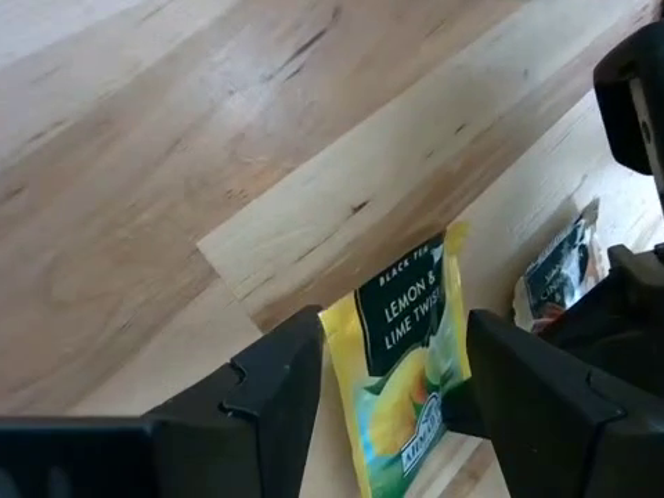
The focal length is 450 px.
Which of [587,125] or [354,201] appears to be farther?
[587,125]

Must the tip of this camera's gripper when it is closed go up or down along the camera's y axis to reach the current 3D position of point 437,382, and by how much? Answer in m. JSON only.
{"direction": "down", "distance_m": 0.025}

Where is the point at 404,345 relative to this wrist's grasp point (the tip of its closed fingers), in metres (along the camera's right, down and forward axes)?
(0.004, 0.010, 0.028)

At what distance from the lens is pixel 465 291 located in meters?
0.15

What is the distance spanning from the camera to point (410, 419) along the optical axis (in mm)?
145

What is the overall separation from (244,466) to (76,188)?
0.207ft

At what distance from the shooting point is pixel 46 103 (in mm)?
83

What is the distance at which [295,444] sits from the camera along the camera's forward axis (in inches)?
3.06

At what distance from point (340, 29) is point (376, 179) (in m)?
0.04

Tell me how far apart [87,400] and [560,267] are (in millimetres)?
167

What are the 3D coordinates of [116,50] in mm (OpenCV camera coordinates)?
(-40, -37, 87)

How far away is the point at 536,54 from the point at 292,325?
0.422 ft

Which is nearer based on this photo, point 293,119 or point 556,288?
point 293,119

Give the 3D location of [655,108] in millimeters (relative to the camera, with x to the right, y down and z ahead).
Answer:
(78, -34, 101)

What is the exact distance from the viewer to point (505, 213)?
156 mm

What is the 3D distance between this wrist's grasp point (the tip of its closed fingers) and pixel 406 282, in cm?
2.7

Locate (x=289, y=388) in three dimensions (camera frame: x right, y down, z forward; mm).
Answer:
(-7, 22, 71)

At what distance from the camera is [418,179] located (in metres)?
0.13

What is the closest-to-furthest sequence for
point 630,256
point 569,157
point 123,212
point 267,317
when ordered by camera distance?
point 123,212
point 267,317
point 630,256
point 569,157

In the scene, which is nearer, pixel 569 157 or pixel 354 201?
pixel 354 201

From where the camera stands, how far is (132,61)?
0.290 ft

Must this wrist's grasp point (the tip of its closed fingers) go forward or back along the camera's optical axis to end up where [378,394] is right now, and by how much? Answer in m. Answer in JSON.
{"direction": "forward", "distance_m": 0.026}

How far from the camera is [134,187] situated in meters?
0.09

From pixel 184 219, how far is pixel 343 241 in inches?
1.65

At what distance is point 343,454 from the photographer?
0.444 feet

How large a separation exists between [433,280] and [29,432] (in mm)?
118

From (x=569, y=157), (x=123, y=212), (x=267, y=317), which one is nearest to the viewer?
(x=123, y=212)
